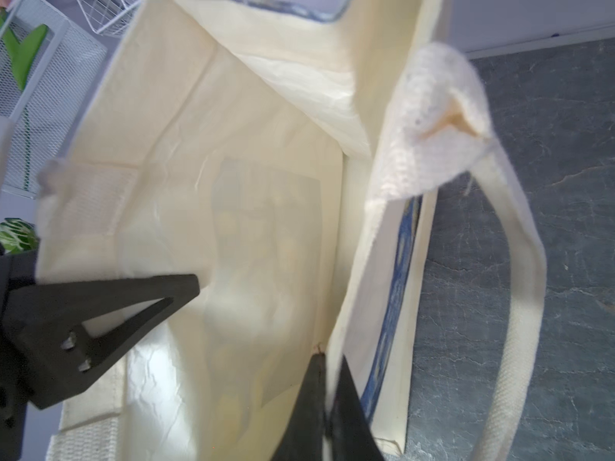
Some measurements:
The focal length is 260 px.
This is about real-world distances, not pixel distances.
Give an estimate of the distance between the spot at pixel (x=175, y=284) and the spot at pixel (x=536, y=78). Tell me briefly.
Just about 0.472 meters.
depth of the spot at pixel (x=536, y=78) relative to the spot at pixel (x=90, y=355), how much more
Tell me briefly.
Estimated 0.182 meters.
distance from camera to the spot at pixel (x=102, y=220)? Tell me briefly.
Looks like 0.142 meters.
